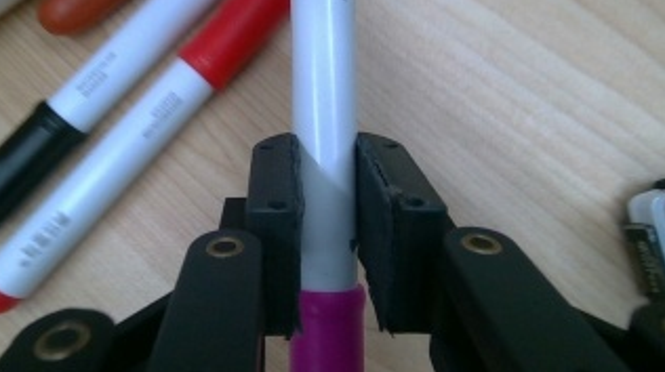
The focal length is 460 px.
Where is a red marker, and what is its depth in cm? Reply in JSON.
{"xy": [215, 53], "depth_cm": 13.2}
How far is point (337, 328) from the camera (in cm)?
9.2
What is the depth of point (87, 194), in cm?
12.9
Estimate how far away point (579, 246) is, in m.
0.13
